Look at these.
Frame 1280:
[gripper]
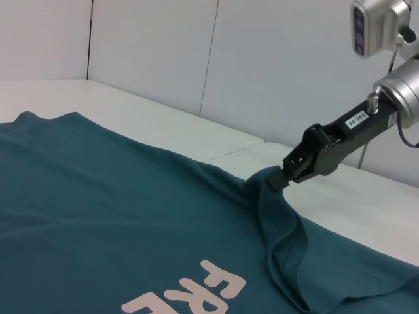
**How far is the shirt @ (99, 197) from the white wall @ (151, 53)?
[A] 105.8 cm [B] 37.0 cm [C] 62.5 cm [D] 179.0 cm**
C

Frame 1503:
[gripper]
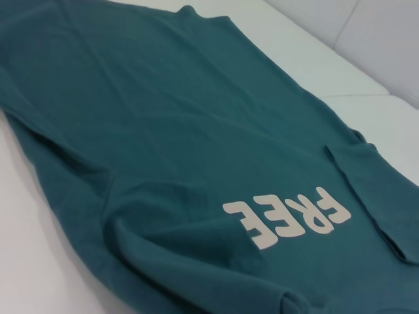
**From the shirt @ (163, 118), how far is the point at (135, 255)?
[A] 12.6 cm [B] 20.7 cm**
B

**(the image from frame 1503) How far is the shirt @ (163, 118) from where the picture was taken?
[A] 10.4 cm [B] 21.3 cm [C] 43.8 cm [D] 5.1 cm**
C

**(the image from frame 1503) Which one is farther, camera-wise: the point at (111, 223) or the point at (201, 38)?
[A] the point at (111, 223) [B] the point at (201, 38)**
B

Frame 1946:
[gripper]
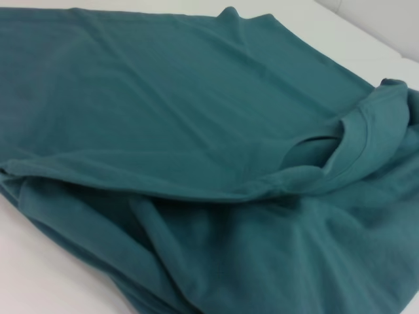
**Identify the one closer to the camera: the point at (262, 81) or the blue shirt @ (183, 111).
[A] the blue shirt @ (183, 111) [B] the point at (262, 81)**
A

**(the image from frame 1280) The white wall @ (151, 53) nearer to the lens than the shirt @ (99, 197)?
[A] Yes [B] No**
B

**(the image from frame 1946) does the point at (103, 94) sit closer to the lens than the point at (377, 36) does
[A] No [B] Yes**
B

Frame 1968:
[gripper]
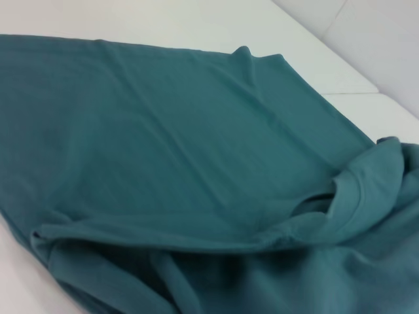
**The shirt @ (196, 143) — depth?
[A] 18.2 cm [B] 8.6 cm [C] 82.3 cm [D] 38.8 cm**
D

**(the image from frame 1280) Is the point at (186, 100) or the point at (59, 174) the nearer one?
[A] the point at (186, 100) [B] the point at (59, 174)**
B

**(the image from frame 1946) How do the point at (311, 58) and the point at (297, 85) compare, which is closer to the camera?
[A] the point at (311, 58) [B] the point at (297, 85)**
B

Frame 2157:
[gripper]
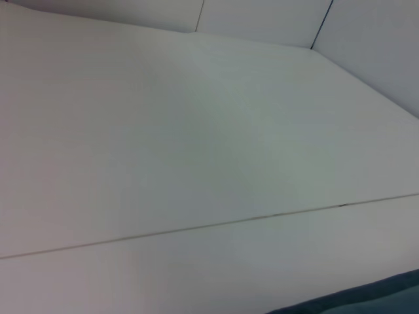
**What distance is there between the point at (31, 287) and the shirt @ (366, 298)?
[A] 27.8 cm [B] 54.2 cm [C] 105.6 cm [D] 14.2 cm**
A

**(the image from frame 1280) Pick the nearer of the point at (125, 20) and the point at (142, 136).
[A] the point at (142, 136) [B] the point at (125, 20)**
A

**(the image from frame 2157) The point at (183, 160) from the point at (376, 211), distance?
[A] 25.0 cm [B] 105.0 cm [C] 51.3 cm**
A

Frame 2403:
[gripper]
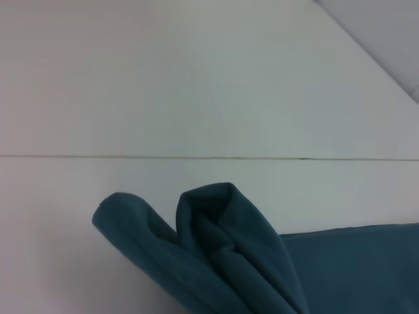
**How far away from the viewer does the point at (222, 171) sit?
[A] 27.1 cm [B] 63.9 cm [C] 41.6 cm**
C

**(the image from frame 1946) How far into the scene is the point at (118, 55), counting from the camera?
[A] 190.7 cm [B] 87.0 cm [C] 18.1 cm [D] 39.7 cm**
D

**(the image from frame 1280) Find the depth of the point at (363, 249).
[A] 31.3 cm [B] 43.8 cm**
B

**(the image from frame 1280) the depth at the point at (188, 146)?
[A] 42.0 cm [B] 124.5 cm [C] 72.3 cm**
C

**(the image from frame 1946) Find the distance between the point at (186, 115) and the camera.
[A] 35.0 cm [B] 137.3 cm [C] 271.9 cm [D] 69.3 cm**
A

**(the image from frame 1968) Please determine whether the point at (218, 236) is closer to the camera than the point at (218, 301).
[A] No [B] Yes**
A

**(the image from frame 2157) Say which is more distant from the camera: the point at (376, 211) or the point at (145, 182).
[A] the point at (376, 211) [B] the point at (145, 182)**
A

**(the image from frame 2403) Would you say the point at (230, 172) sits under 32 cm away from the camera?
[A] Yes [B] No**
B

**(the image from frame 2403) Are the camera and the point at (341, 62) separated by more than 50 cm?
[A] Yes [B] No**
A

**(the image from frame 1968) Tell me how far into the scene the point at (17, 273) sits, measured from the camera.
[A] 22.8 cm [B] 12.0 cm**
A

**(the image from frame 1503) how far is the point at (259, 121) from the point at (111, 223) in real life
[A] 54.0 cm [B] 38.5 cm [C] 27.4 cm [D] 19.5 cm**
C

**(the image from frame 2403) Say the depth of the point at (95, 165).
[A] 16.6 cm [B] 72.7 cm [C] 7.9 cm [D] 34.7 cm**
D

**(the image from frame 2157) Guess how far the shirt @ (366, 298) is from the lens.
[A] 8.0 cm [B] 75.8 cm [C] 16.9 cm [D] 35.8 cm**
D

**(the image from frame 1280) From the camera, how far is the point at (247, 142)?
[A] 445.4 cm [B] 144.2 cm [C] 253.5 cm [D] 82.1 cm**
D

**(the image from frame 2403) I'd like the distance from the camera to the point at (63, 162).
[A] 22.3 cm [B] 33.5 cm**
B

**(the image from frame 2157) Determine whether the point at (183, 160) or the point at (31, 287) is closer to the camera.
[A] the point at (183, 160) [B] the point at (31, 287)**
B

